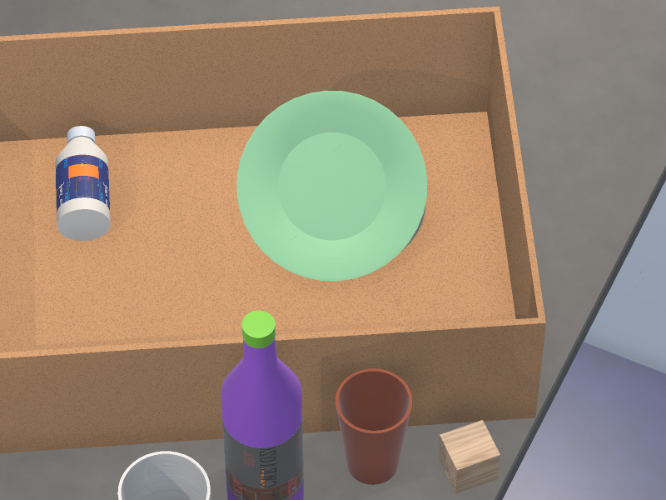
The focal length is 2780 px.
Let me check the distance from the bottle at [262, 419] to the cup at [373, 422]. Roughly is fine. ~0.2 m
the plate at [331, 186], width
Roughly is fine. ~0.2 m
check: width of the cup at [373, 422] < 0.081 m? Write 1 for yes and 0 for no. 1
